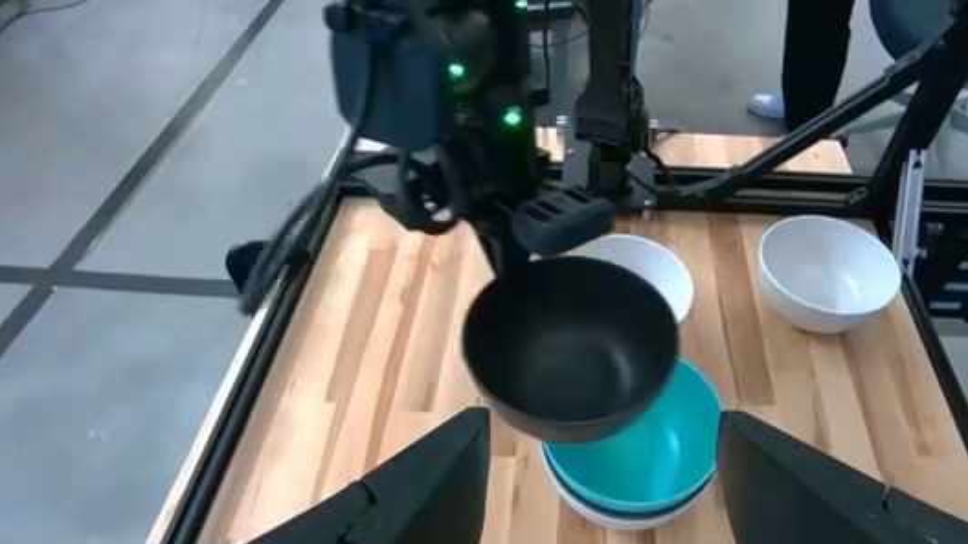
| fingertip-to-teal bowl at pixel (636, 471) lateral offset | right: 5.4 cm |
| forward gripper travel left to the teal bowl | 34.8 cm |
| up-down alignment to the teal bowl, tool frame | down: 23.0 cm |
